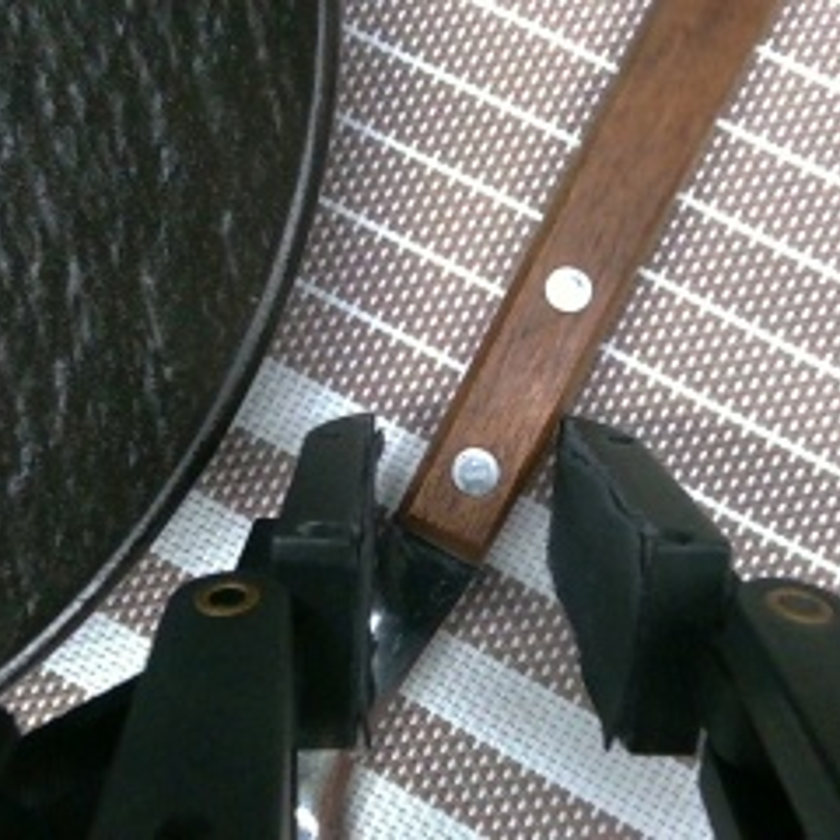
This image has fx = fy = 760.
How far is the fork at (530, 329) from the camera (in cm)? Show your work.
Real size ≈ 1.3 cm
Edges: (497, 312), (594, 361)
Size in pixels = sqrt((594 - 497)^2 + (361 - 312)^2) = 109 px
Depth = focal length * real size / size in pixels = 760 * 1.3 / 109 = 9.1 cm
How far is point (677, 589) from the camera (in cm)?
6.8
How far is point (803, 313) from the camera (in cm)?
11.4
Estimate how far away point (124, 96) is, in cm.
10.5
